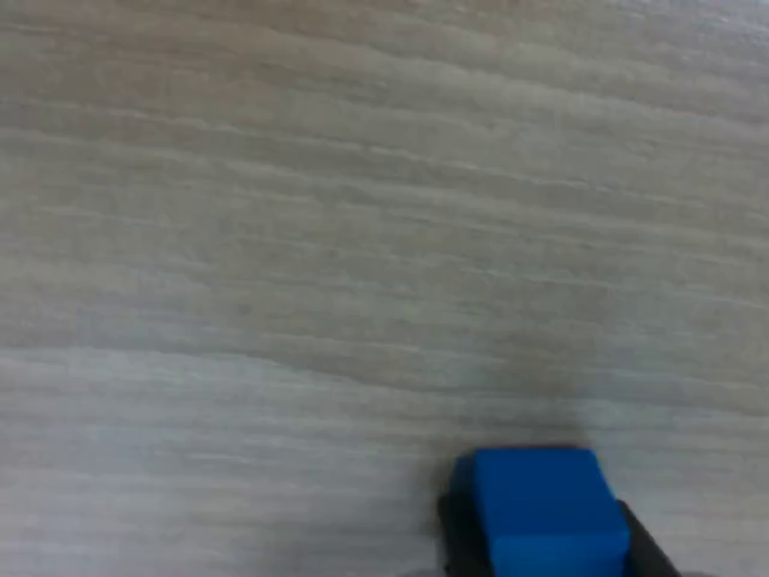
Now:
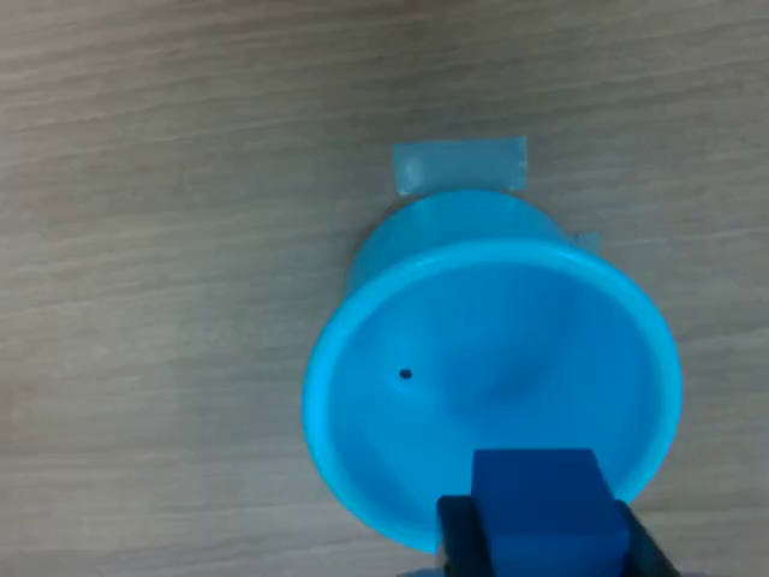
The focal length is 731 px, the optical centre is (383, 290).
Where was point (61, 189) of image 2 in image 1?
out of view
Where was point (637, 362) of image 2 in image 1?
out of view
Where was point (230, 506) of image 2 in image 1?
out of view
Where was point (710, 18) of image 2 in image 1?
out of view
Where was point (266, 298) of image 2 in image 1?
out of view
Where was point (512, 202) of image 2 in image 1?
out of view
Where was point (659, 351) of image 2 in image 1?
out of view
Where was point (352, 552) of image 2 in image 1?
out of view
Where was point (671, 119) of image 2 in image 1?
out of view
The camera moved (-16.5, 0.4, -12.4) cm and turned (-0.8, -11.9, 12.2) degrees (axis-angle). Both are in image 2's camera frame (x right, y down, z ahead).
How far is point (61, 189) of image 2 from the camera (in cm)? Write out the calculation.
Match in image 1: out of view, so can't triangulate
Estimated depth ≈ 24.7 cm
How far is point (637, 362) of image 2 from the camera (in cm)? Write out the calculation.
Match in image 1: out of view, so can't triangulate
Estimated depth ≈ 20.2 cm
